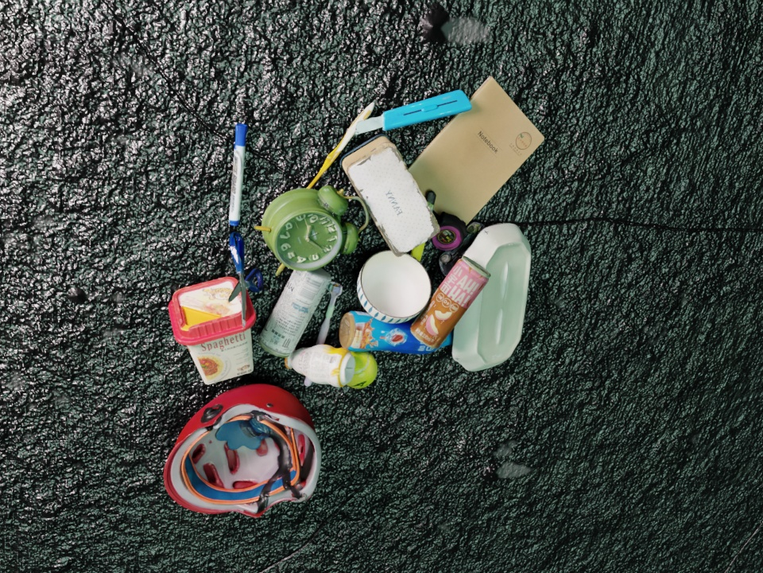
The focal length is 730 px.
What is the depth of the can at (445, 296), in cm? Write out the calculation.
Edge pixels: (477, 264), (421, 342)
Actual span ≈ 15.2 cm
Apparent span = sqrt((477 - 421)^2 + (342 - 264)^2) = 96 px
Distance = focal length * actual span / apparent span = 730 * 15.2 / 96 = 115.6 cm
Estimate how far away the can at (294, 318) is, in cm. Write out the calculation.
Edge pixels: (319, 268), (273, 354)
Actual span ≈ 15.1 cm
Apparent span = sqrt((319 - 273)^2 + (354 - 268)^2) = 98 px
Distance = focal length * actual span / apparent span = 730 * 15.1 / 98 = 112.5 cm
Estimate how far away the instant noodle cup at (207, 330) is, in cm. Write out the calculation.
Edge pixels: (211, 280), (211, 384)
Actual span ≈ 15.4 cm
Apparent span = 384 - 280 = 104 px
Distance = focal length * actual span / apparent span = 730 * 15.4 / 104 = 108.1 cm
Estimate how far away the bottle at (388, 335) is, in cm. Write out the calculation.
Edge pixels: (339, 344), (436, 350)
Actual span ≈ 16.1 cm
Apparent span = sqrt((436 - 339)^2 + (350 - 344)^2) = 97 px
Distance = focal length * actual span / apparent span = 730 * 16.1 / 97 = 121.2 cm
